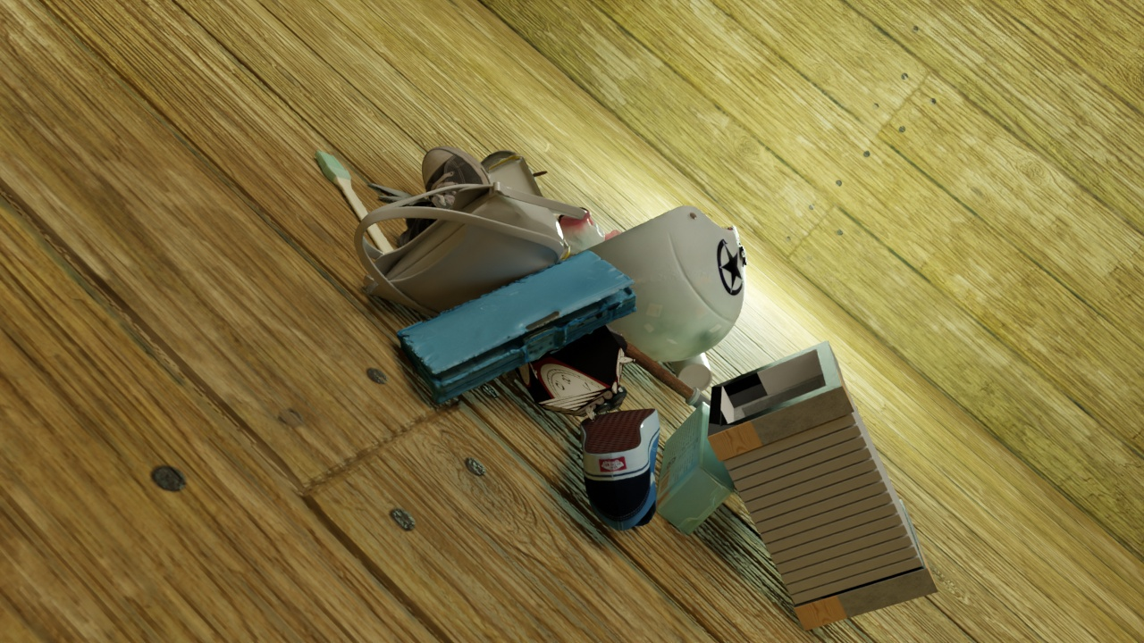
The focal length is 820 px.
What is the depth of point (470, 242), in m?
0.779
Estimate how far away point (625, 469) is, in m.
0.807
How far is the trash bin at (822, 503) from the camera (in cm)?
90.0
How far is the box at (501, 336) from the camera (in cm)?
81.2
